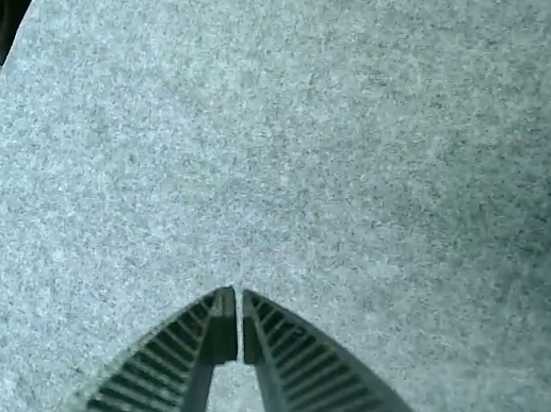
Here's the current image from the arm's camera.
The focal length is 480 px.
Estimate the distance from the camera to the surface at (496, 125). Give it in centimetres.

27.4 centimetres

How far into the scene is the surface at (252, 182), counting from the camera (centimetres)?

30.4 centimetres

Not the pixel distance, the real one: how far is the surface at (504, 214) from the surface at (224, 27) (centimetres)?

20.8 centimetres

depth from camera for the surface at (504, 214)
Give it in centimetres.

26.7 centimetres

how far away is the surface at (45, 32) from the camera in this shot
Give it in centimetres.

35.5 centimetres

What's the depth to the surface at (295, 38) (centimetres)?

30.8 centimetres

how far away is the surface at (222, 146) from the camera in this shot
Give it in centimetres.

31.1 centimetres

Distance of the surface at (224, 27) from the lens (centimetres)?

32.1 centimetres

